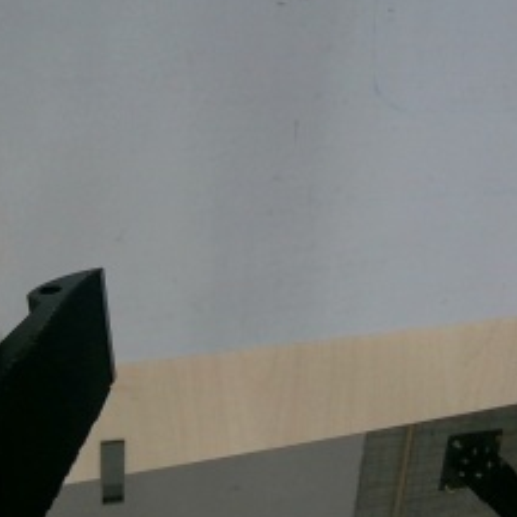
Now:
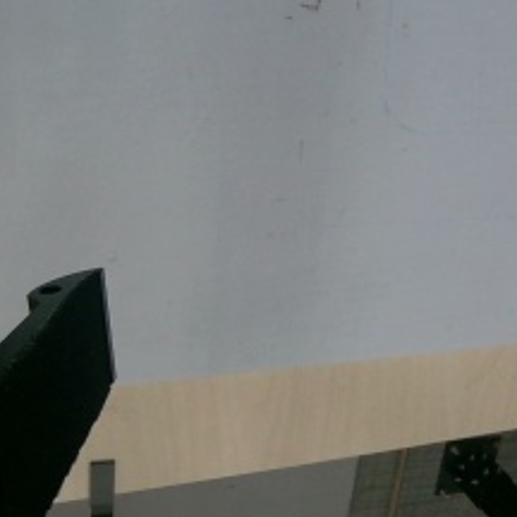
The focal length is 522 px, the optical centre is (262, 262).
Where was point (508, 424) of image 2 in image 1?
[506, 400]
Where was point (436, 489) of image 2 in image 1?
[441, 484]
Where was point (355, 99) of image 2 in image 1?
[346, 80]
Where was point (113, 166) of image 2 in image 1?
[118, 148]
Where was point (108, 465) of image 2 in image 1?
[118, 445]
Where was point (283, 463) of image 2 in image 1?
[288, 440]
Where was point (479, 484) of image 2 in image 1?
[483, 477]
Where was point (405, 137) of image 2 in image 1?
[395, 116]
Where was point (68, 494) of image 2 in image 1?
[78, 476]
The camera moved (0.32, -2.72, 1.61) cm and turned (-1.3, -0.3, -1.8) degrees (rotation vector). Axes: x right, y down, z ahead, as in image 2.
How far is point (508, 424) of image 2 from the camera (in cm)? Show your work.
Match in image 1: (506, 400)
Lens distortion: small
Without the rotation = (506, 400) rotated by (1.3, 0.3, 1.8) degrees = (504, 395)
Disparity in y = 395 - 424 = -29 px
Pixels from centre = 395 - 262 = 133 px
Depth = (focal length * move down - pixels from centre * move ahead) / disparity = (522 * (-2.72) - 133 * 1.61) / (-29) = (-1419.84 - 214.13) / (-29) = -1633.97 / (-29) = 56.3 cm
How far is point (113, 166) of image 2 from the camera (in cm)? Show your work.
Match in image 1: (118, 148)
Lens distortion: small
Without the rotation = (118, 148) rotated by (1.3, 0.3, 1.8) degrees = (124, 131)
Disparity in y = 131 - 166 = -35 px
Pixels from centre = 131 - 262 = -131 px
Depth = (focal length * move down - pixels from centre * move ahead) / disparity = (522 * (-2.72) - (-131) * 1.61) / (-35) = (-1419.84 - (-210.91)) / (-35) = -1208.93 / (-35) = 34.5 cm
